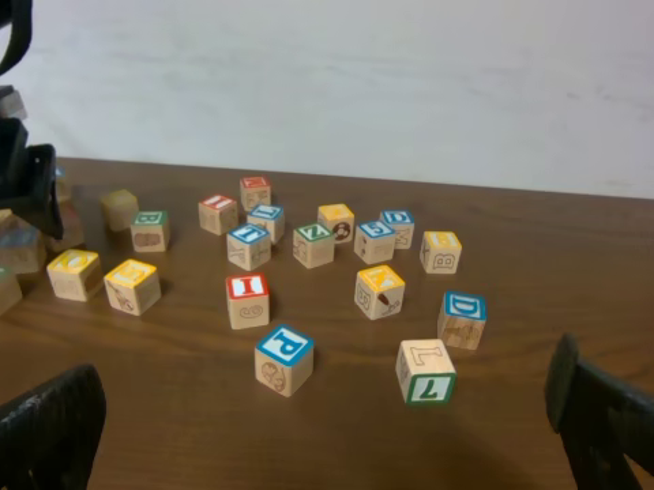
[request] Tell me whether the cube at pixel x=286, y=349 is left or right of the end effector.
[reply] Left.
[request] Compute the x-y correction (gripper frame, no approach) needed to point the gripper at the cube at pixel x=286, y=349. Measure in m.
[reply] Left by 0.025 m; down by 0.113 m.
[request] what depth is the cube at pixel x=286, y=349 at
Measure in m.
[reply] Around 0.291 m.
